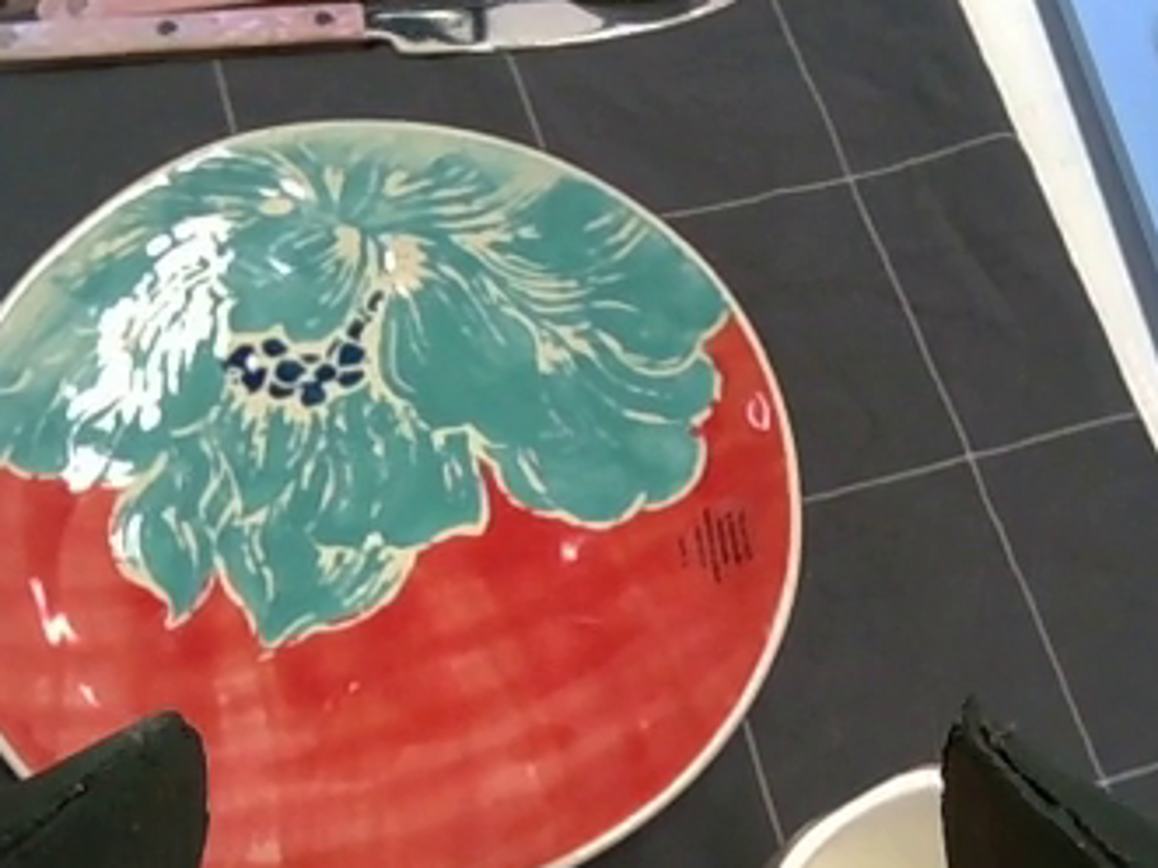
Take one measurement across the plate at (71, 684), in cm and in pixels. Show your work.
Physical span ≈ 21.6 cm
Edges: (23, 277), (714, 755)
Apparent span = sqrt((714 - 23)^2 + (755 - 277)^2) = 840 px
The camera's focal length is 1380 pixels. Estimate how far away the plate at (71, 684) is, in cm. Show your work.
Distance = focal length * physical span / apparent span = 1380 * 21.6 / 840 = 35.5 cm
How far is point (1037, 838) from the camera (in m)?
0.12
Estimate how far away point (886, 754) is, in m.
0.36
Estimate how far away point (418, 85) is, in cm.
41.3
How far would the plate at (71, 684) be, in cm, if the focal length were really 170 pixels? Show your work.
Distance = focal length * physical span / apparent span = 170 * 21.6 / 840 = 4.4 cm
